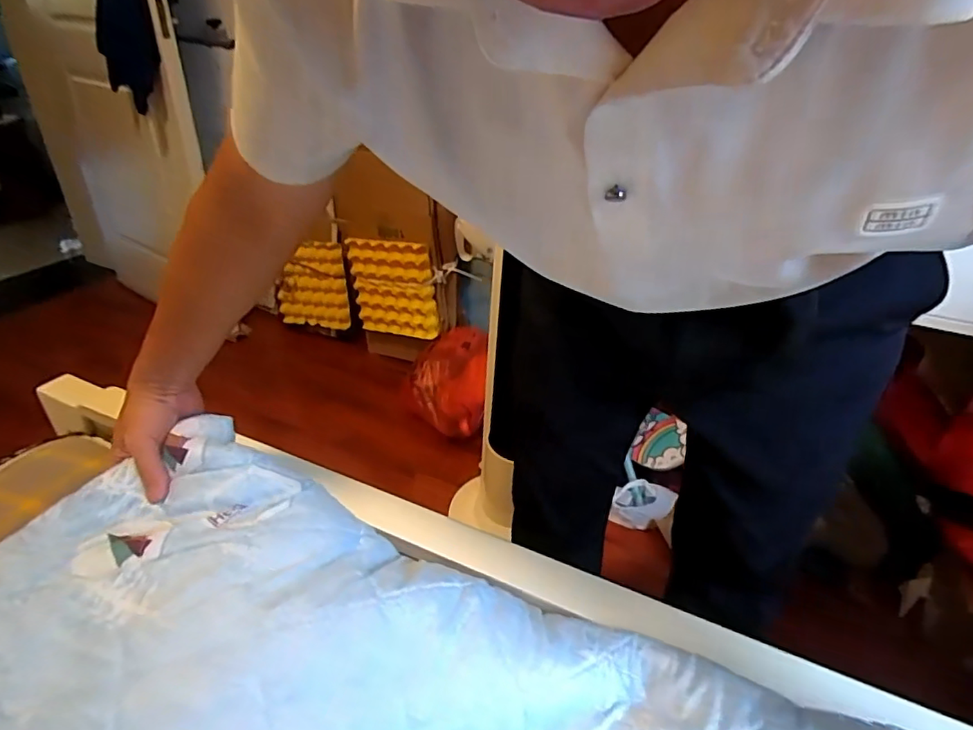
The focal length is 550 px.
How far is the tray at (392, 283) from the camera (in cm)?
166.7
